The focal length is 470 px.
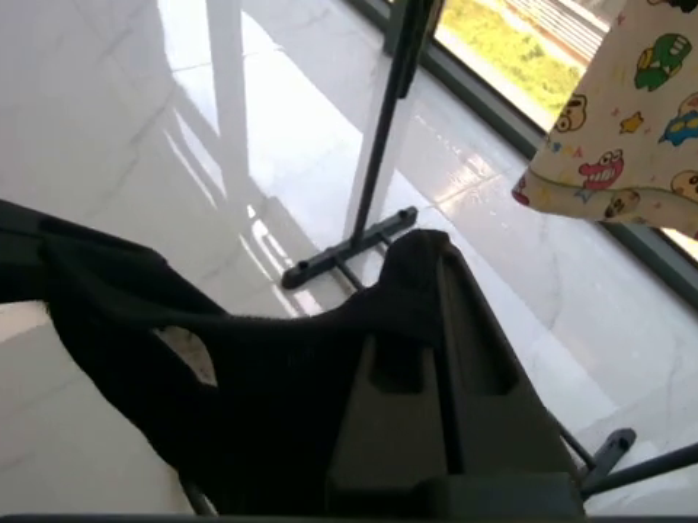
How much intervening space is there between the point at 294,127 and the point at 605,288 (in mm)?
947

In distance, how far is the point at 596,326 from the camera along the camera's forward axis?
1.092 m

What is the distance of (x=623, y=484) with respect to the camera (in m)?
0.736

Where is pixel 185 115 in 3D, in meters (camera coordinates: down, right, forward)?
(-0.399, -0.444, 1.317)

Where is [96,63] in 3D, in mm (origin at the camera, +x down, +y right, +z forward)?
(-566, -716, 1383)

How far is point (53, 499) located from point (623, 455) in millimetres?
1031

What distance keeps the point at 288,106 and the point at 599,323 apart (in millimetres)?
1029

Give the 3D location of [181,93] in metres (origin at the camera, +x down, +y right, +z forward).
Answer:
(-0.476, -0.473, 1.365)

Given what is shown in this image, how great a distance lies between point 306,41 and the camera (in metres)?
1.588

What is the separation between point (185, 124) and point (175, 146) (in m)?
0.086

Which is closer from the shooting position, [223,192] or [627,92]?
[627,92]

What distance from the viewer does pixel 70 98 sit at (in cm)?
129.8

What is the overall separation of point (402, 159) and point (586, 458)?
870mm

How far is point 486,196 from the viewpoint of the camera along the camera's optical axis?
129.3 cm

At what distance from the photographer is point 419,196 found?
1257mm

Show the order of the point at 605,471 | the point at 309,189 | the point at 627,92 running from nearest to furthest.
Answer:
1. the point at 627,92
2. the point at 605,471
3. the point at 309,189

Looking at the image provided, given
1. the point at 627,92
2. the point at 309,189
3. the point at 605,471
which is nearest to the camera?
the point at 627,92

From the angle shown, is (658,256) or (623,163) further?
(658,256)

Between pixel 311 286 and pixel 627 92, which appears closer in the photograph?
pixel 627 92

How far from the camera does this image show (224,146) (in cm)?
127.4

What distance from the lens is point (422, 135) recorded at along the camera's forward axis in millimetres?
1400

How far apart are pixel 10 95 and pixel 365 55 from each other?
39.92 inches

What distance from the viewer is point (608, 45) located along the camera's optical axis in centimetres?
44.1
